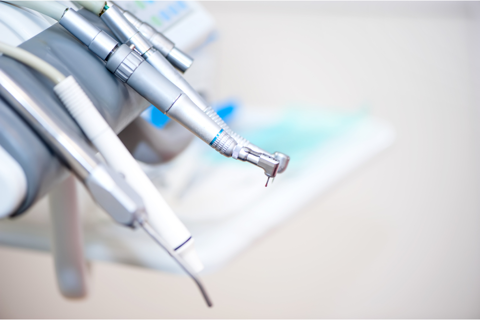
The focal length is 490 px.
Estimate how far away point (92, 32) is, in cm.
31.6
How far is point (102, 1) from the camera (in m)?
0.344
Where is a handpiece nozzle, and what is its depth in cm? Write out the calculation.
Location: (258, 160)
Edge pixels: (234, 148), (278, 170)
Size in the image = sqrt((278 - 234)^2 + (170 - 148)^2) = 49 px
Physical size: about 3.1 cm
Distance = focal length * physical size / size in the image = 490 * 3.1 / 49 = 31.0 cm
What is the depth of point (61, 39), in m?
0.319
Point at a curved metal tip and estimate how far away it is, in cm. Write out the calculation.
Location: (176, 258)
Edge pixels: (141, 218), (212, 305)
Size in the image = sqrt((212 - 141)^2 + (305 - 218)^2) = 112 px
Physical size: about 6.6 cm
Distance = focal length * physical size / size in the image = 490 * 6.6 / 112 = 28.9 cm
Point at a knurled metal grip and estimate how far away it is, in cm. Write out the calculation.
Location: (225, 126)
Edge pixels: (205, 108), (247, 145)
Size in the image = sqrt((247 - 205)^2 + (145 - 108)^2) = 56 px
Physical size: about 3.8 cm
Distance = focal length * physical size / size in the image = 490 * 3.8 / 56 = 33.2 cm
